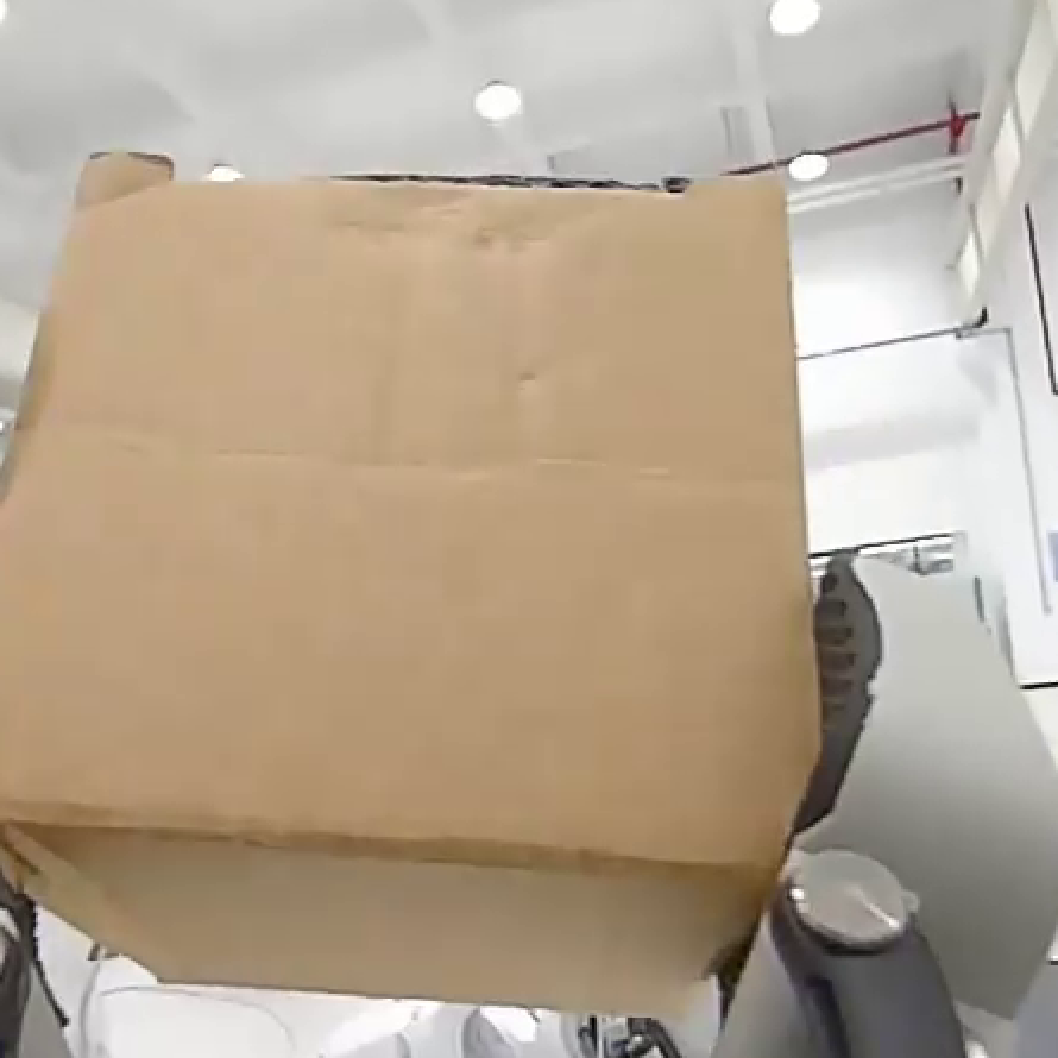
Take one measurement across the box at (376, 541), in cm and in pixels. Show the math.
Actual size ≈ 9.0 cm
Endpoints: (375, 181), (379, 994)
Apparent size = √((379 - 375)² + (994 - 181)²) = 813 px
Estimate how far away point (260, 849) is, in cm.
10.0
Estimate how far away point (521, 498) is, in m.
0.11
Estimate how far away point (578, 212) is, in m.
0.12
